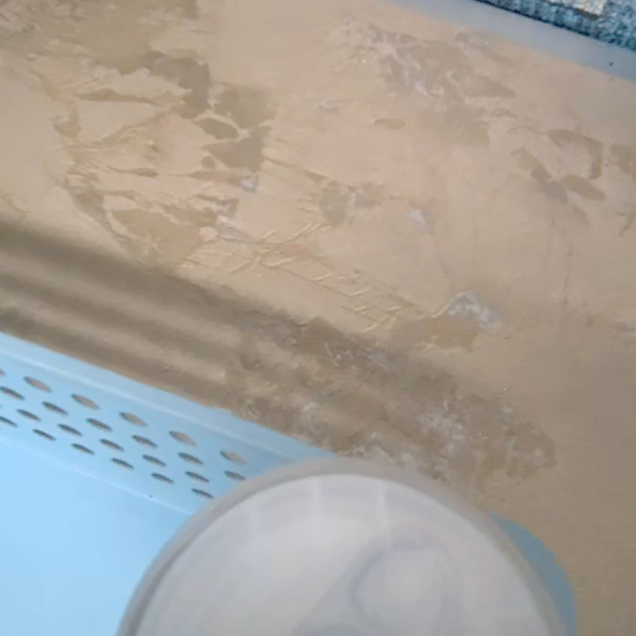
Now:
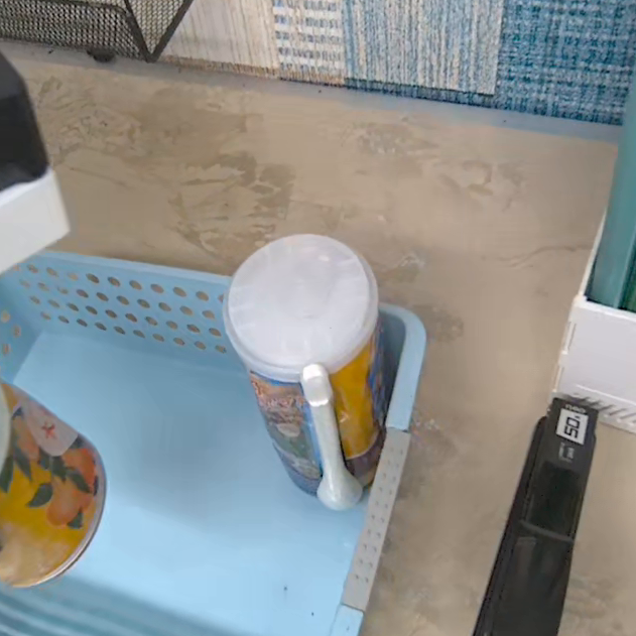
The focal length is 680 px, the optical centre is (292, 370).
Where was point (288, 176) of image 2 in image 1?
[264, 112]
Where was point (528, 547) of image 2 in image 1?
out of view
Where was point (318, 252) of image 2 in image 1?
[410, 549]
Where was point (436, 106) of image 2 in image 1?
[508, 20]
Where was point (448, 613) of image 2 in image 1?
out of view
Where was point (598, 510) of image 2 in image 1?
out of view
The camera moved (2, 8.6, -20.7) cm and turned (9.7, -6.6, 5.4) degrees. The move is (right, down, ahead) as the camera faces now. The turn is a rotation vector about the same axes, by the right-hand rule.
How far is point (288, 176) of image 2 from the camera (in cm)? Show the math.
Match in image 1: (264, 112)
Lens distortion: small, but non-square pixels can throw off triangulation
Depth ~ 54.5 cm
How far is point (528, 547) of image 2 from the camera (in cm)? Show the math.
Match in image 1: out of view, so can't triangulate
Depth ~ 31.0 cm
